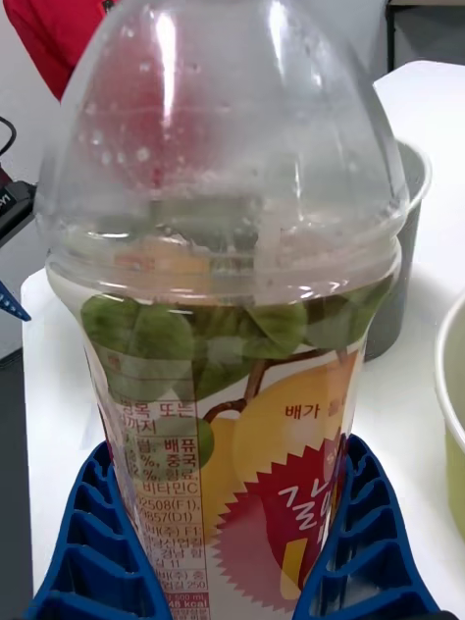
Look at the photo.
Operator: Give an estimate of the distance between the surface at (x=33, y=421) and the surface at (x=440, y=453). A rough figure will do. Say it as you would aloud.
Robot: fifty-seven centimetres
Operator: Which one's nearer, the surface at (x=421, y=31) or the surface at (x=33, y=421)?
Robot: the surface at (x=33, y=421)
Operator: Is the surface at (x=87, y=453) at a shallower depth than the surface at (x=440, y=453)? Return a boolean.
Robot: false
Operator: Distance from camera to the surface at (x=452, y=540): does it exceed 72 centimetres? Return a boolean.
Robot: false
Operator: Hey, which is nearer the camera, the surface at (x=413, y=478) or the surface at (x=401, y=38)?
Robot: the surface at (x=413, y=478)
